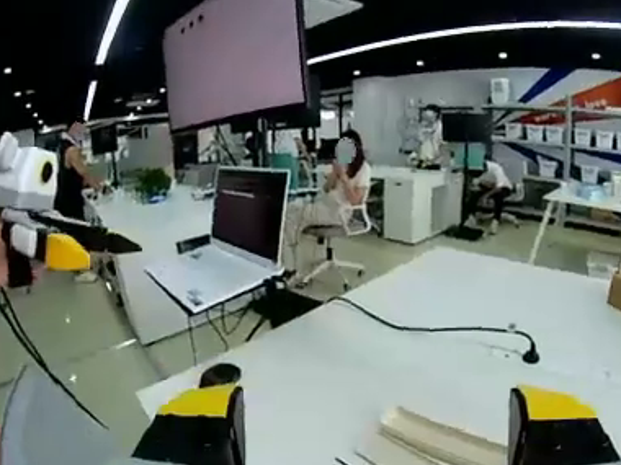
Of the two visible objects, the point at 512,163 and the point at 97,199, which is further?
the point at 512,163

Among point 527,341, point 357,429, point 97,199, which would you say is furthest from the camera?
point 97,199

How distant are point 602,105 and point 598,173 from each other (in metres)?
1.17

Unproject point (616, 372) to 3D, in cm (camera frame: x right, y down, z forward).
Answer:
(60.3, 29.2, 44.7)

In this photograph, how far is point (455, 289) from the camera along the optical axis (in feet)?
3.09

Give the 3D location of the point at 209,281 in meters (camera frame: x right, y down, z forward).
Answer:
(-0.248, 0.117, 0.816)

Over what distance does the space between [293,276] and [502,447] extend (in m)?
2.61

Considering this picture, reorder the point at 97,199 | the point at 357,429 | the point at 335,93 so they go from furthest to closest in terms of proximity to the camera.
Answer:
the point at 335,93, the point at 97,199, the point at 357,429

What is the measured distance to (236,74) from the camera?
2.441ft

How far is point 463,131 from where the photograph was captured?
412.3 centimetres

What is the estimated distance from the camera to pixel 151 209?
2743 millimetres

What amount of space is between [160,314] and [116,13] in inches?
123.61

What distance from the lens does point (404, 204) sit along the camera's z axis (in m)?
3.95

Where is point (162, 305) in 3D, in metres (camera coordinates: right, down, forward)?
(-1.023, 0.487, 2.171)

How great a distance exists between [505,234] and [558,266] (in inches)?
55.27

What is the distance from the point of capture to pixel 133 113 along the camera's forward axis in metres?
5.66

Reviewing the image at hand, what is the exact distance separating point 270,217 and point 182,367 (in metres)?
1.51

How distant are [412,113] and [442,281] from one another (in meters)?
5.97

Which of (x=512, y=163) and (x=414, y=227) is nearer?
(x=414, y=227)

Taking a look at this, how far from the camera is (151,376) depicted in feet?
5.94

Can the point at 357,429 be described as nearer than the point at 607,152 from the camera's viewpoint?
Yes

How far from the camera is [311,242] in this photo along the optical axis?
10.263 feet

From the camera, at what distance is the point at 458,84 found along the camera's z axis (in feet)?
18.74
